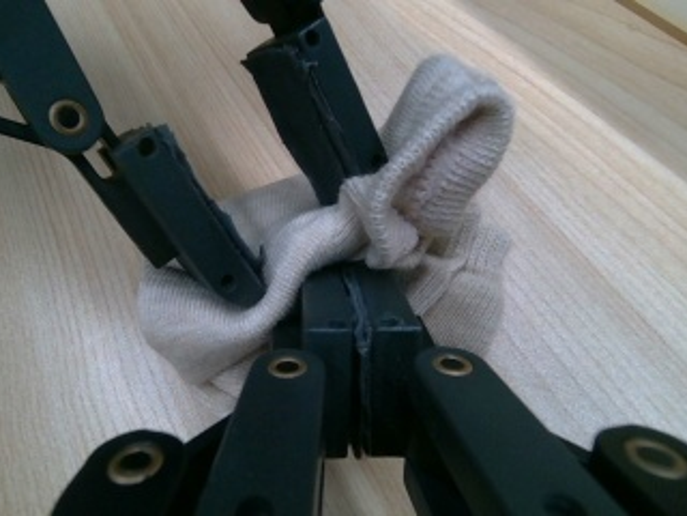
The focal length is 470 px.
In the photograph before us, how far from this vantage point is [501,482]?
0.140ft

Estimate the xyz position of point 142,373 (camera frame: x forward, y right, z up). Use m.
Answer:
(0.114, -0.051, -0.029)

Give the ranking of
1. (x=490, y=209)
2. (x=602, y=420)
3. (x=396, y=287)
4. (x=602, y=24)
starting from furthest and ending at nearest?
(x=602, y=24), (x=490, y=209), (x=602, y=420), (x=396, y=287)

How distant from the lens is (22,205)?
0.462 feet

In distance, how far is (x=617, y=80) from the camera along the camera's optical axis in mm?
155

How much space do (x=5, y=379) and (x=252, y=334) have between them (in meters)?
0.083

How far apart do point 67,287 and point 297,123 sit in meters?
0.085

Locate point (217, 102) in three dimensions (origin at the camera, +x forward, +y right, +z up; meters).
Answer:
(0.159, -0.044, 0.054)

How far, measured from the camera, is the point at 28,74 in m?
0.064

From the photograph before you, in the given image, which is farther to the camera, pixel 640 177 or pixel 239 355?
pixel 640 177

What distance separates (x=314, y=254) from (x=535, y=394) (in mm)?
65

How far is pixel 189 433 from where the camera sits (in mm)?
106

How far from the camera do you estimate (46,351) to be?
0.117 metres

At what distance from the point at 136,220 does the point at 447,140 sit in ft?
0.173

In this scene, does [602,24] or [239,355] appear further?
[602,24]

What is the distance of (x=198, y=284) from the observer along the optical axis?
0.278 feet

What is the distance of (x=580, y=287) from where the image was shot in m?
0.121

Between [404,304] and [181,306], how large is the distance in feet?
0.132

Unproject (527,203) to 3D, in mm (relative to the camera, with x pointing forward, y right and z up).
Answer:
(134, 50, 15)

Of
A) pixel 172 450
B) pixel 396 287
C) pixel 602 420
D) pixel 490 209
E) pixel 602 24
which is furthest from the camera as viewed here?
pixel 602 24

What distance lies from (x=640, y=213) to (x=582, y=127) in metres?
0.032

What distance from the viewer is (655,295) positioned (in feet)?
0.393
